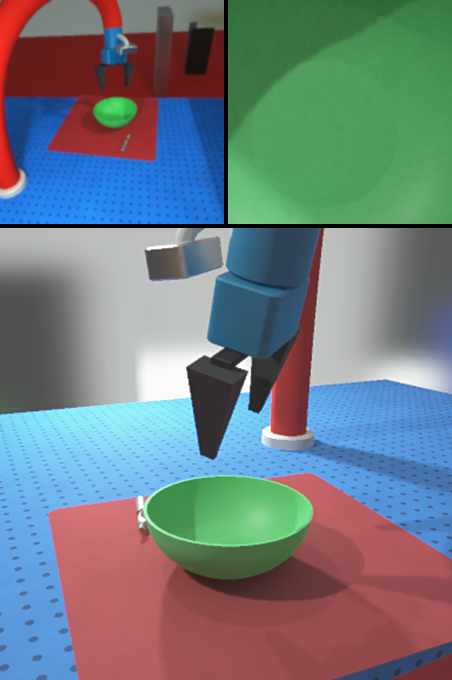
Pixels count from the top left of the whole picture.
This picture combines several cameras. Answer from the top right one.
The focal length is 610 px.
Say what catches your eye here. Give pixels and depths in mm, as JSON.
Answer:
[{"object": "bowl", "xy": [343, 136], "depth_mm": 266}]

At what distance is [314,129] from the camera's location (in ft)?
0.863

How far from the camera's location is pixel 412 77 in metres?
0.269

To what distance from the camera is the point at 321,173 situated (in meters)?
0.264

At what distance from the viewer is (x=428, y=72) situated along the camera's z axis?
0.871 feet

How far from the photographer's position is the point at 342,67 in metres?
0.265

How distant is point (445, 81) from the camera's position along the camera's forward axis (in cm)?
26.4

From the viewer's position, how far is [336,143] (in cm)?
26.5

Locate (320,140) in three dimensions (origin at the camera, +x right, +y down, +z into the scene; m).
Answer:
(-0.008, 0.012, 0.264)

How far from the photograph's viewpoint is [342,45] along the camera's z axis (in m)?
0.264
